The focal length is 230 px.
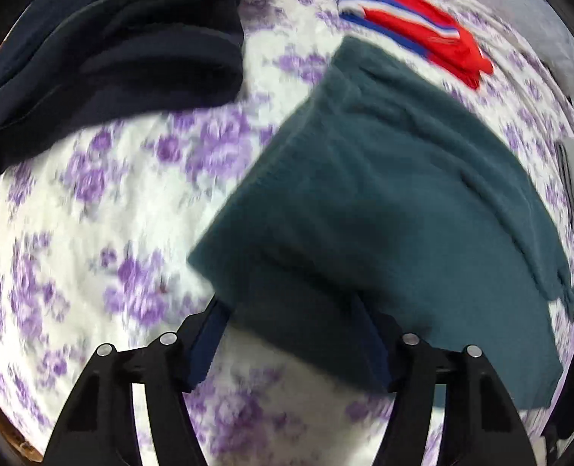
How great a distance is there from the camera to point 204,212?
4.71 inches

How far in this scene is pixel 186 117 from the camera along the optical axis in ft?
0.41

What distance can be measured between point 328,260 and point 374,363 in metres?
0.05

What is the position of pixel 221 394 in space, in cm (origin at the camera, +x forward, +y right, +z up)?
(10.2, -3.7, -8.9)

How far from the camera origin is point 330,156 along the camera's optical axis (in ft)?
0.39

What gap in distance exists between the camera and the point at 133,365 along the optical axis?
60mm

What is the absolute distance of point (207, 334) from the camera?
0.270ft

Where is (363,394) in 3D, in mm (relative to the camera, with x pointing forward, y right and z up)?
(108, 45, -96)

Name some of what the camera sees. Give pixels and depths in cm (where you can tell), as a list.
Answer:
- green pants (386, 200): 12.0 cm
- flowered bed (102, 215): 10.4 cm
- red cloth (416, 30)
- dark cloth (114, 64)

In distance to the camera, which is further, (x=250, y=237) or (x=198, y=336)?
(x=250, y=237)

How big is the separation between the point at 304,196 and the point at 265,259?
0.04 metres

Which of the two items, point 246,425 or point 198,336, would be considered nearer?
point 198,336

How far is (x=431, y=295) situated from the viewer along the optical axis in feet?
0.38

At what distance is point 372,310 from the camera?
3.59 inches

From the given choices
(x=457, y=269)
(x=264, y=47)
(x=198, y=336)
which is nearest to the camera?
(x=198, y=336)

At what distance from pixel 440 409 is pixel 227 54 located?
0.929 ft

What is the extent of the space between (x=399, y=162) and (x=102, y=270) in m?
0.19

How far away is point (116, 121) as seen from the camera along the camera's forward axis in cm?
10.8
